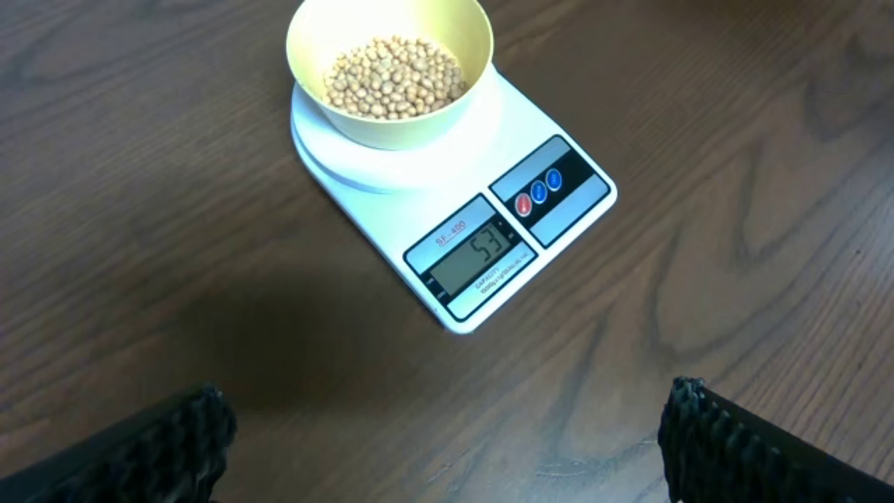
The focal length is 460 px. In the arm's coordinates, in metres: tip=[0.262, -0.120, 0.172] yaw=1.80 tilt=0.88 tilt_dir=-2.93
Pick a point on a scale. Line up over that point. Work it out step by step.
Scale: at (472, 204)
Where the gripper would land: (440, 440)
Gap right in the image: about 0.018 m
Gap up in the image: about 0.138 m
Image right, in the arm's axes = (cos(yaw), sin(yaw)) = (cos(1.80), sin(1.80)) = (-0.227, 0.974)
Image up, in the arm's axes = (-sin(yaw), cos(yaw)) = (-0.974, -0.227)
Move = gap right * image right + gap up * image up = 0.018 * (-0.227, 0.974) + 0.138 * (-0.974, -0.227) = (-0.138, -0.014) m
Goal = tip + move = (0.262, -0.120) + (-0.138, -0.014) = (0.124, -0.134) m
Length of the move = sqrt((-0.138)^2 + (-0.014)^2) = 0.139 m
Lined up before moving (within 0.02 m)? 0.139 >= 0.02, so no
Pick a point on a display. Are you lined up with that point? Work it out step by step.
Display: at (485, 246)
Where the gripper would land: (440, 440)
Gap right in the image: about 0.026 m
Gap up in the image: about 0.111 m
Image right, in the arm's axes = (cos(yaw), sin(yaw)) = (cos(1.80), sin(1.80)) = (-0.227, 0.974)
Image up, in the arm's axes = (-sin(yaw), cos(yaw)) = (-0.974, -0.227)
Move = gap right * image right + gap up * image up = 0.026 * (-0.227, 0.974) + 0.111 * (-0.974, -0.227) = (-0.114, 0.000) m
Goal = tip + move = (0.262, -0.120) + (-0.114, 0.000) = (0.148, -0.120) m
Length of the move = sqrt((-0.114)^2 + 0.000^2) = 0.114 m
Lined up (within 0.02 m)? 0.114 >= 0.02, so no
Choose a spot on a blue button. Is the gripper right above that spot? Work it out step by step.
Blue button: at (553, 176)
Where the gripper would land: (440, 440)
Gap right in the image: about 0.073 m
Gap up in the image: about 0.162 m
Image right, in the arm's axes = (cos(yaw), sin(yaw)) = (cos(1.80), sin(1.80)) = (-0.227, 0.974)
Image up, in the arm's axes = (-sin(yaw), cos(yaw)) = (-0.974, -0.227)
Move = gap right * image right + gap up * image up = 0.073 * (-0.227, 0.974) + 0.162 * (-0.974, -0.227) = (-0.174, 0.034) m
Goal = tip + move = (0.262, -0.120) + (-0.174, 0.034) = (0.088, -0.086) m
Length of the move = sqrt((-0.174)^2 + 0.034^2) = 0.177 m
Lined up (within 0.02 m)? 0.177 >= 0.02, so no
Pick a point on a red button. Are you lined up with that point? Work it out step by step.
Red button: at (523, 200)
Where the gripper would land: (440, 440)
Gap right in the image: about 0.051 m
Gap up in the image: about 0.143 m
Image right, in the arm's axes = (cos(yaw), sin(yaw)) = (cos(1.80), sin(1.80)) = (-0.227, 0.974)
Image up, in the arm's axes = (-sin(yaw), cos(yaw)) = (-0.974, -0.227)
Move = gap right * image right + gap up * image up = 0.051 * (-0.227, 0.974) + 0.143 * (-0.974, -0.227) = (-0.151, 0.017) m
Goal = tip + move = (0.262, -0.120) + (-0.151, 0.017) = (0.111, -0.103) m
Length of the move = sqrt((-0.151)^2 + 0.017^2) = 0.152 m
Lined up (within 0.02 m)? 0.152 >= 0.02, so no
